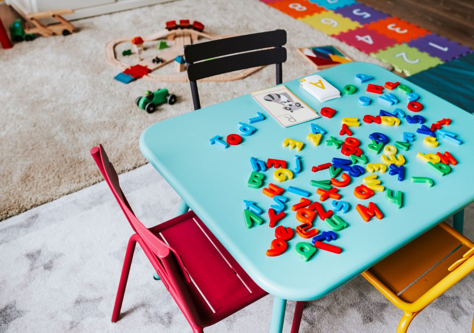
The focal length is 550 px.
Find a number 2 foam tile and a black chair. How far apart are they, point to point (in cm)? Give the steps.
Number 2 foam tile: at (407, 58), depth ≈ 254.5 cm
Black chair: at (234, 58), depth ≈ 166.1 cm
Offset across the image ≈ 81.0 cm
Depth offset = 254.5 - 166.1 = 88.4 cm
Distance = √(offset across the image² + depth offset²) = √(81.0² + 88.4²) = 119.9 cm
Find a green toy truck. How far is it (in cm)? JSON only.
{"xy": [155, 99], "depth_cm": 220.1}
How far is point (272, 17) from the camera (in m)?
2.935
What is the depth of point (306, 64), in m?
2.484
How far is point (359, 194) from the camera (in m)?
1.304
